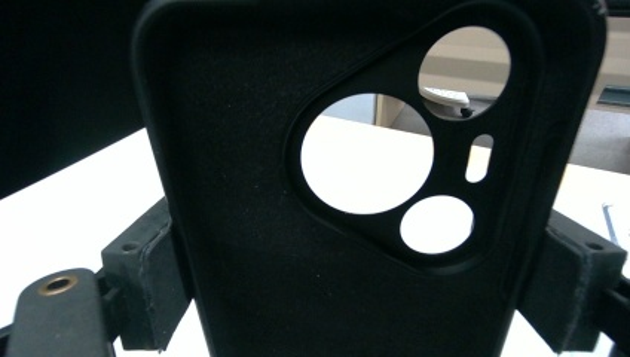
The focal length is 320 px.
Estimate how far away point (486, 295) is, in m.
0.08
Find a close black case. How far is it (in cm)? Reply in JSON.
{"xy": [315, 286], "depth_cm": 7.8}
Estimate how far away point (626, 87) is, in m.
1.08
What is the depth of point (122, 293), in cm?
6.6
